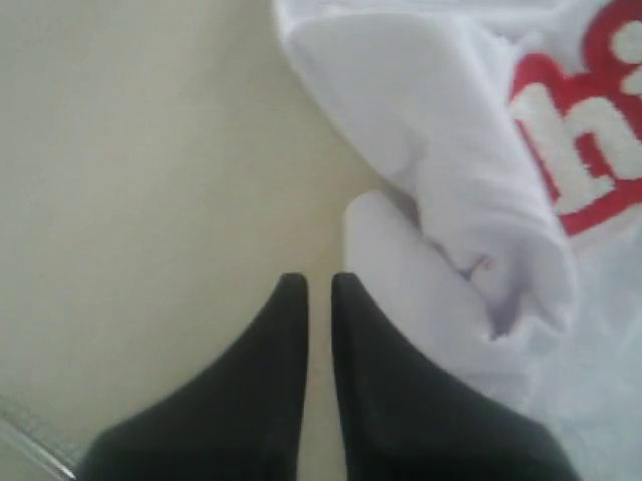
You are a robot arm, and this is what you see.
From the viewpoint of this photo, point (14, 38) is 272 millimeters away.
The distance between the lens and point (179, 189) is 263 millimeters.
The real-world distance between point (47, 155) and point (230, 296) is approximately 126 millimeters.
Of point (47, 155) and point (567, 86), the shallower in depth is point (567, 86).
